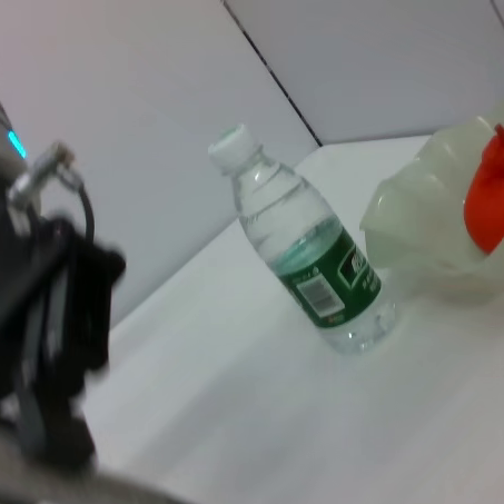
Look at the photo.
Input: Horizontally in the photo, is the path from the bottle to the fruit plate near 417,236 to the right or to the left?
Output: right
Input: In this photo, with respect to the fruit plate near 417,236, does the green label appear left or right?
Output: left
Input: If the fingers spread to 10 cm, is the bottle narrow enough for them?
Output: Yes.
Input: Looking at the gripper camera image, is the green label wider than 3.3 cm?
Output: Yes.
